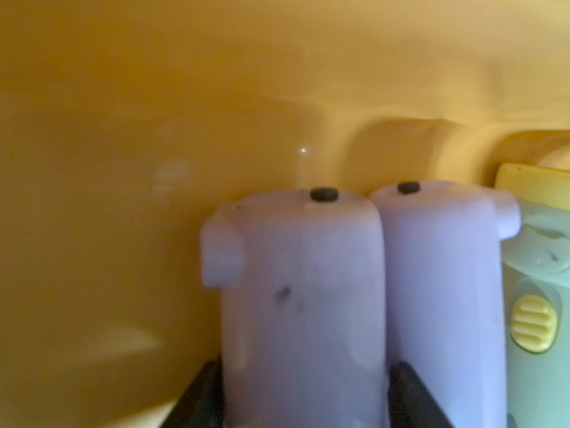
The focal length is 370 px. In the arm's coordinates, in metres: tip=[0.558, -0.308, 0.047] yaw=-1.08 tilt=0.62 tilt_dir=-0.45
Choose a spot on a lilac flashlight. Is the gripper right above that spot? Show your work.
Lilac flashlight: pixel (302, 300)
Spot straight below the gripper: (313, 384)
Offset right in the picture ≈ -0.011 m
Offset up in the picture ≈ 0.028 m
Picture right, in the arm's axes = (cos(yaw), sin(yaw)) = (cos(-1.08), sin(-1.08)) = (0.471, -0.882)
Picture up, in the arm's axes = (-sin(yaw), cos(yaw)) = (0.882, 0.471)
Move = offset right × picture right + offset up × picture up = -0.011 × (0.471, -0.882) + 0.028 × (0.882, 0.471) = (0.020, 0.023) m
Target = tip + move = (0.558, -0.308) + (0.020, 0.023) = (0.578, -0.285) m
Distance to move = √(0.020² + 0.023²) = 0.030 m
Lined up (within 0.02 m)? 0.030 ≥ 0.02, so no
